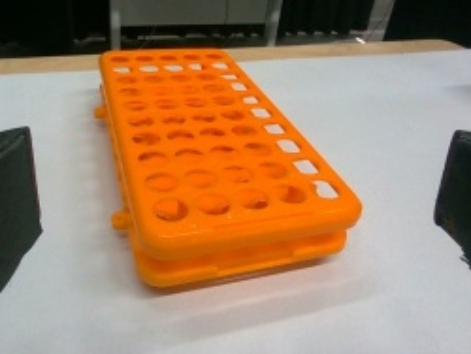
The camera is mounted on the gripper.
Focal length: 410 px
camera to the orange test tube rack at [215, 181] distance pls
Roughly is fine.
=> 24cm.
